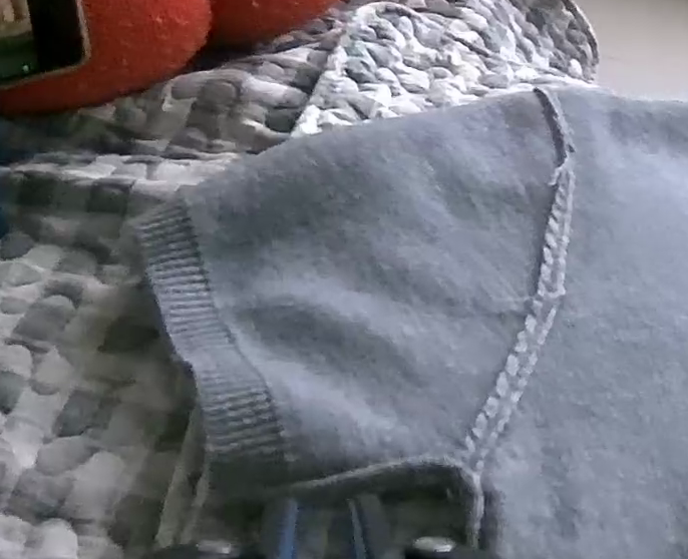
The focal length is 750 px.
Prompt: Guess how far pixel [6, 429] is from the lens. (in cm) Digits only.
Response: 22.3

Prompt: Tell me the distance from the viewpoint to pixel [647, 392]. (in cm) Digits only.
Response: 22.4

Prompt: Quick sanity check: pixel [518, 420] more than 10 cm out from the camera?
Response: yes

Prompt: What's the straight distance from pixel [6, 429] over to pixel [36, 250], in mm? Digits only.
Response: 85

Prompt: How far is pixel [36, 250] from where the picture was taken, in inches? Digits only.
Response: 11.1

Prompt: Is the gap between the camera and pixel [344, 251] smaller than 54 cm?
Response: yes

